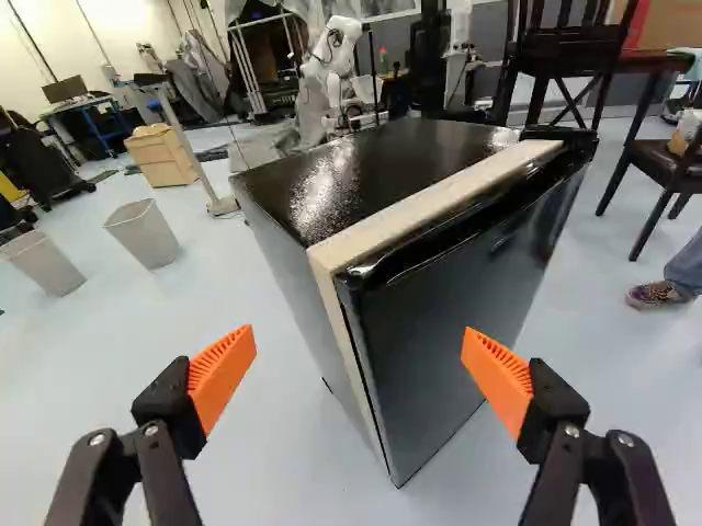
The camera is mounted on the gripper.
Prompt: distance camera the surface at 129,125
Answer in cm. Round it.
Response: Somewhere near 542 centimetres.

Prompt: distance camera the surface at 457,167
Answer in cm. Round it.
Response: Somewhere near 38 centimetres.

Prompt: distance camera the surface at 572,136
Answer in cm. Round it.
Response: Somewhere near 40 centimetres.

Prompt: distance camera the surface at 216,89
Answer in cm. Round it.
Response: Somewhere near 632 centimetres.

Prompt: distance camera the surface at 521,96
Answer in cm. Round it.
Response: Somewhere near 278 centimetres.

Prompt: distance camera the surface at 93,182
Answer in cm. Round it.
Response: Somewhere near 395 centimetres.

